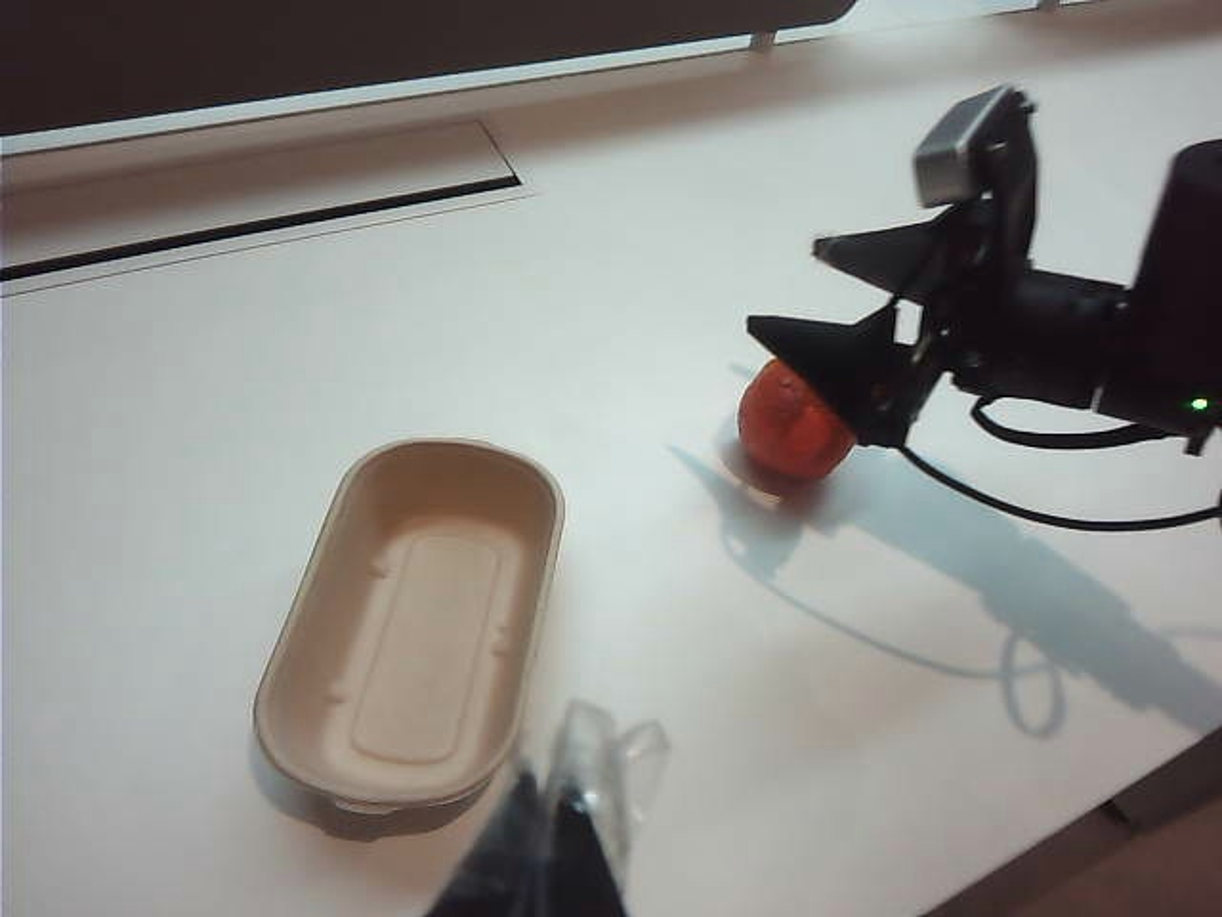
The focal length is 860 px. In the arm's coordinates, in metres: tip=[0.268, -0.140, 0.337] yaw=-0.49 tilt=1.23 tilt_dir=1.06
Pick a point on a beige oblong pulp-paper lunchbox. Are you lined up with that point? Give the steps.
Beige oblong pulp-paper lunchbox: at (392, 692)
Going straight down, the gripper lands: below the picture
Error right in the picture ~ -0.084 m
Error up in the picture ~ 0.162 m
Picture right, in the arm's axes = (cos(yaw), sin(yaw)) = (cos(-0.49), sin(-0.49)) = (0.882, -0.471)
Picture up, in the arm's axes = (-sin(yaw), cos(yaw)) = (0.471, 0.882)
Move = error right * picture right + error up * picture up = -0.084 * (0.882, -0.471) + 0.162 * (0.471, 0.882) = (0.002, 0.182) m
Goal = tip + move = (0.268, -0.140) + (0.002, 0.182) = (0.270, 0.042) m
Length of the move = sqrt(0.002**2 + 0.182**2) = 0.182 m
Lined up (within 0.02 m)? 0.182 >= 0.02, so no
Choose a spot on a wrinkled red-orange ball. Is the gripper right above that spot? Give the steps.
Wrinkled red-orange ball: at (791, 434)
Going straight down, the gripper lands: below the picture
Error right in the picture ~ 0.118 m
Error up in the picture ~ 0.306 m
Picture right, in the arm's axes = (cos(yaw), sin(yaw)) = (cos(-0.49), sin(-0.49)) = (0.882, -0.471)
Picture up, in the arm's axes = (-sin(yaw), cos(yaw)) = (0.471, 0.882)
Move = error right * picture right + error up * picture up = 0.118 * (0.882, -0.471) + 0.306 * (0.471, 0.882) = (0.248, 0.214) m
Goal = tip + move = (0.268, -0.140) + (0.248, 0.214) = (0.516, 0.074) m
Length of the move = sqrt(0.248**2 + 0.214**2) = 0.328 m
Lined up (within 0.02 m)? 0.328 >= 0.02, so no
